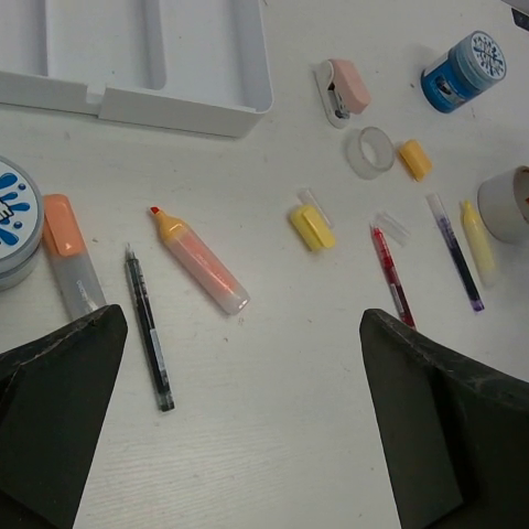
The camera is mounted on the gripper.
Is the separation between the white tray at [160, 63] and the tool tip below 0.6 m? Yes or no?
Yes.
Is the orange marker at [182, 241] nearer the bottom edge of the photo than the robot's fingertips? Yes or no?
No.
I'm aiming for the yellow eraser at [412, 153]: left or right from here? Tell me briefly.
The yellow eraser at [412, 153]? right.
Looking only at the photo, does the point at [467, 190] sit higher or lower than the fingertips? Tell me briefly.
In the photo, the point at [467, 190] appears higher than the fingertips.
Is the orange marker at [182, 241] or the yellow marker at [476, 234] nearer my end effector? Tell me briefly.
Should be the orange marker.
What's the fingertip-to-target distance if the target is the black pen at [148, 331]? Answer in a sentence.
It measures 0.17 m.
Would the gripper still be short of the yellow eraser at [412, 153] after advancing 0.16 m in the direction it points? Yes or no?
Yes.
